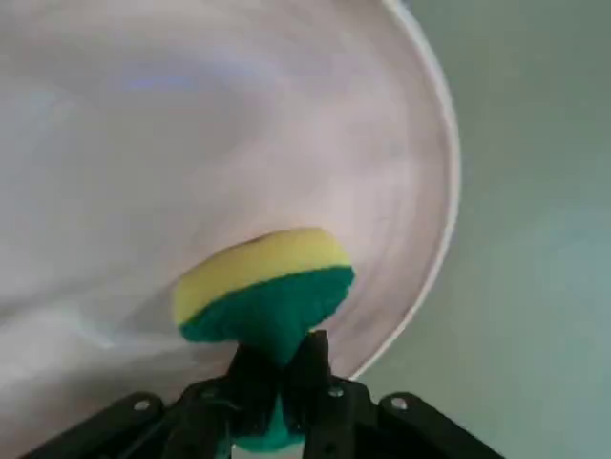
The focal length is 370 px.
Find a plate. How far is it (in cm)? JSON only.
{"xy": [175, 131], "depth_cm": 12.0}
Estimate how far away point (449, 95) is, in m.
0.15
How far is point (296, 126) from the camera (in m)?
0.13
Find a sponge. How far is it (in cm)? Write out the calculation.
Pixel: (260, 294)
Opposite edges: (202, 341), (342, 247)
Size in the image = sqrt((342 - 202)**2 + (341 - 247)**2) = 169 px
Actual size ~ 6.8 cm
Distance = focal length * actual size / size in the image = 370 * 6.8 / 169 = 14.9 cm
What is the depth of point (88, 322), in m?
0.14
